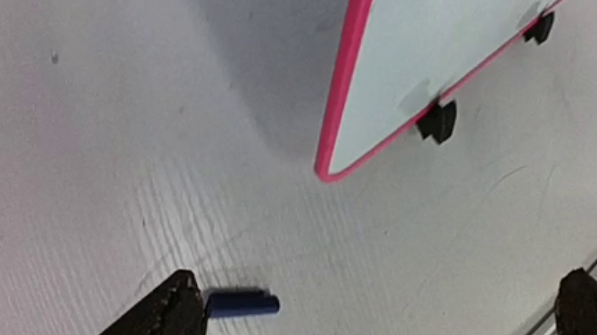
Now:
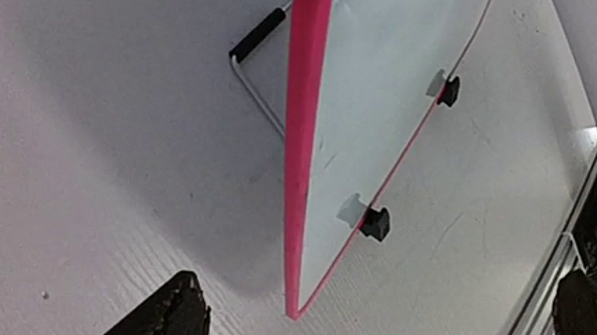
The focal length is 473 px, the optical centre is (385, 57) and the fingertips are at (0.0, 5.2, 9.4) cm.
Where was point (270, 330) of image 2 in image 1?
[286, 198]
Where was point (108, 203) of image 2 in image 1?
out of view
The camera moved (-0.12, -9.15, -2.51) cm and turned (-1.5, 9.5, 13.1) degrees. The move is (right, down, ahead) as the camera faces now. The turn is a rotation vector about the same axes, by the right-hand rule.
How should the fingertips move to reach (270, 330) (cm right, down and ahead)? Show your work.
Same point in image 1: (286, 198)
Lens distortion: too large to triangulate
Estimated depth ≈ 27.3 cm
Right of the camera ≈ -7.7 cm
Down from the camera ≈ 18.1 cm
Offset = (right, down, depth) - fingertips = (-7.7, 18.1, 27.3) - (0.0, 5.2, 9.4) = (-7.7, 12.9, 17.9) cm
If I closed now, would that point be between the fingertips? no
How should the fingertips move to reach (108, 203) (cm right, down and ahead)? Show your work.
Same point in image 1: out of view, so can't triangulate
Estimated depth ≈ 22.6 cm
Right of the camera ≈ -15.5 cm
Down from the camera ≈ 8.2 cm
Offset = (right, down, depth) - fingertips = (-15.5, 8.2, 22.6) - (0.0, 5.2, 9.4) = (-15.5, 3.0, 13.2) cm
If I closed now, would that point be between the fingertips? no
